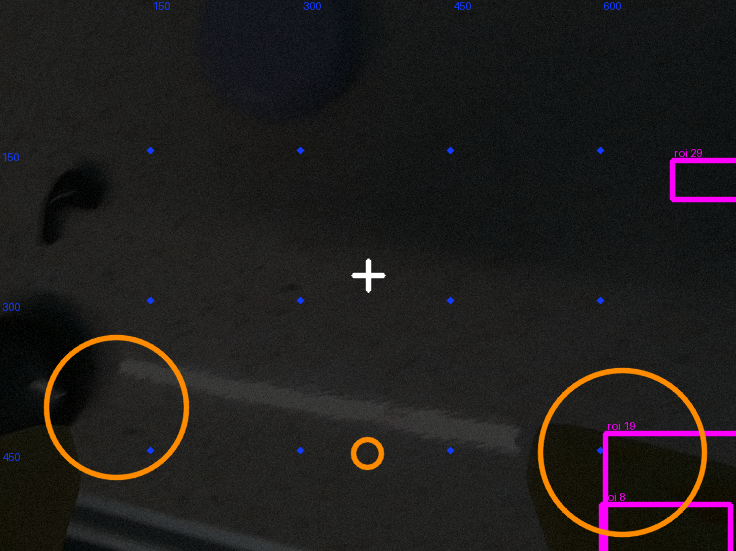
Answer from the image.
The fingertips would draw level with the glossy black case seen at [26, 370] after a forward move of 8.5 cm.
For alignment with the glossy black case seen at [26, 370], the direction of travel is left.
